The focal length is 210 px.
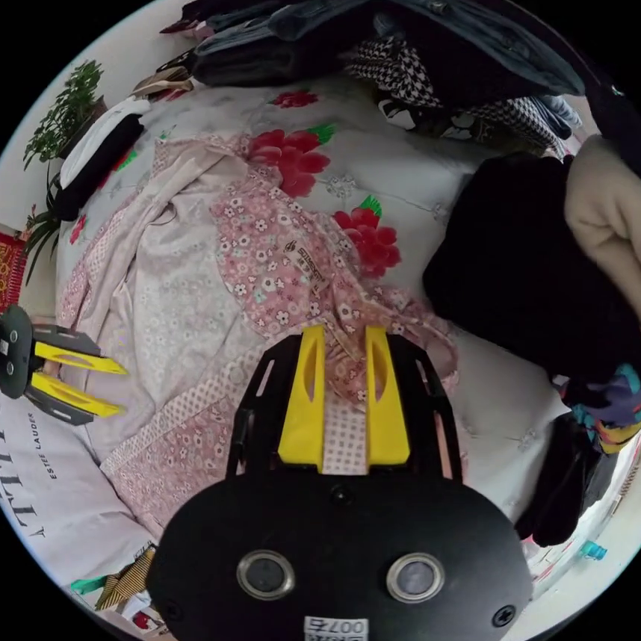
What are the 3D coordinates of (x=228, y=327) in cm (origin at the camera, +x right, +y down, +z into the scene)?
(-7.5, 0.5, 16.2)

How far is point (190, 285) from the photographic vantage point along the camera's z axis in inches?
6.71

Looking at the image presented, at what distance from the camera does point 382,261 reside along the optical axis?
0.161m

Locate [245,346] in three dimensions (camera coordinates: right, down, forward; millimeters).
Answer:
(-60, 20, 159)

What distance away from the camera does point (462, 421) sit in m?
0.140

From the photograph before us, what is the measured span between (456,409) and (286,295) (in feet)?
0.562

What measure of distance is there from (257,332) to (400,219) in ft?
0.509

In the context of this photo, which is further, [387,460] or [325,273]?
[325,273]

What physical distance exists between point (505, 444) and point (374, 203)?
0.882ft

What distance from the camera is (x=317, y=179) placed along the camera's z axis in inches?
6.92

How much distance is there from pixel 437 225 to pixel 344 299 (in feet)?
0.375

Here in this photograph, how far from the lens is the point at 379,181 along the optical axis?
6.69 inches

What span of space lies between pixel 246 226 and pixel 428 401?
186 mm

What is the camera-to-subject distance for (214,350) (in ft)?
0.528

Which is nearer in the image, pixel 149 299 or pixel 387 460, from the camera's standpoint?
pixel 387 460

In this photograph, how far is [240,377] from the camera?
155 millimetres

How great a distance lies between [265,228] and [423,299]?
0.145 meters

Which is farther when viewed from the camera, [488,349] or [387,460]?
[488,349]

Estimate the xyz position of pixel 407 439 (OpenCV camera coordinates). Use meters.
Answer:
(0.028, 0.039, 0.057)

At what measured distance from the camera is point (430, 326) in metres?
0.148

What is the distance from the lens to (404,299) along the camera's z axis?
153 millimetres
